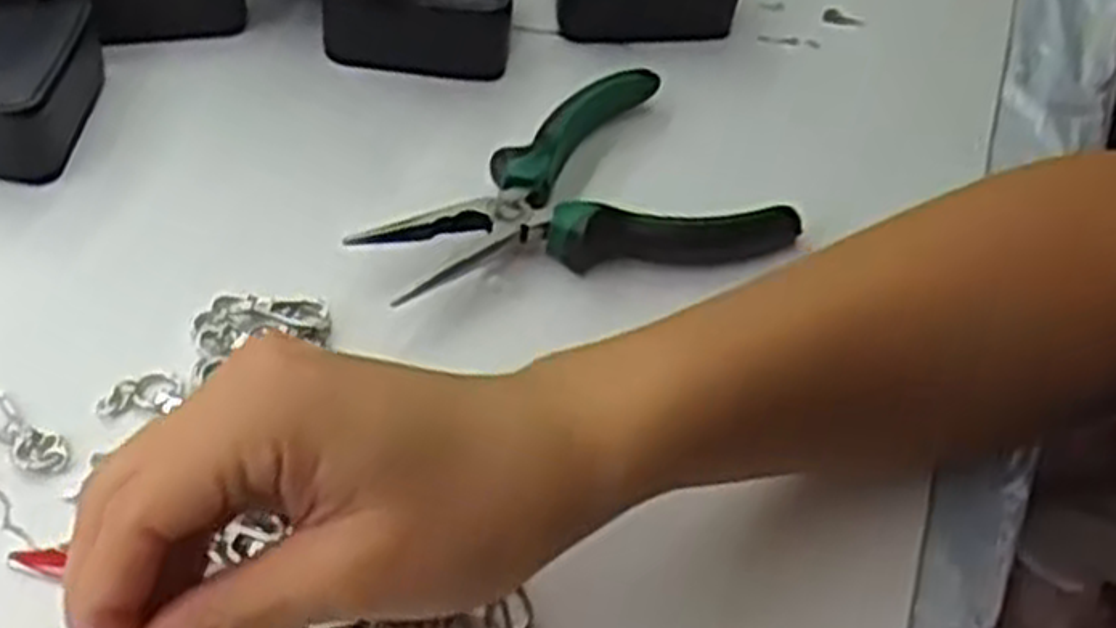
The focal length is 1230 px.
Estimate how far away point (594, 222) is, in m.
0.432
